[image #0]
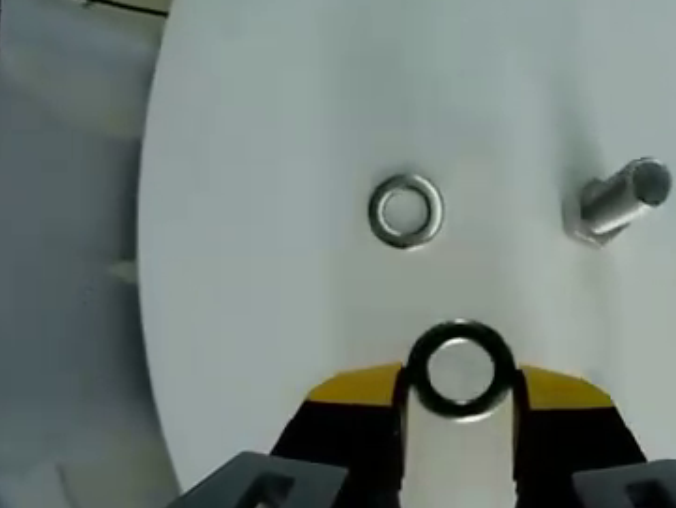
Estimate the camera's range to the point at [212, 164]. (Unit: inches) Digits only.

8.8

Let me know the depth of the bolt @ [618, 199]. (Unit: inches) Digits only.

4.4

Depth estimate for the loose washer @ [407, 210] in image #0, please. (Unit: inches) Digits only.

7.4

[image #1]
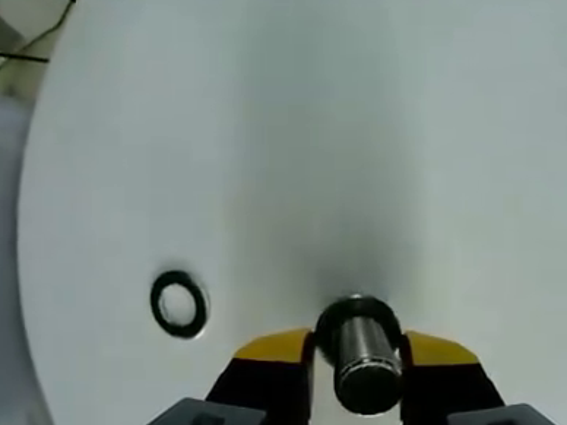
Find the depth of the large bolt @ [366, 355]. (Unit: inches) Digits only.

2.8

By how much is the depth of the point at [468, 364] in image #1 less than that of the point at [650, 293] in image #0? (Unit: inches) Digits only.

3.0

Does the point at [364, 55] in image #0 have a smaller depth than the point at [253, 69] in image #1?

no

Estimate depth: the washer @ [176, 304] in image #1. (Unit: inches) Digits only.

5.8

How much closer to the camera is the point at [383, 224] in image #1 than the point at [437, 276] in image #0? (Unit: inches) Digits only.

1.9

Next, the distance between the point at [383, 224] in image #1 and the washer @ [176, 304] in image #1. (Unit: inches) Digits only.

4.3

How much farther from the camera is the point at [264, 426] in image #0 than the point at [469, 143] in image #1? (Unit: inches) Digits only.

3.0

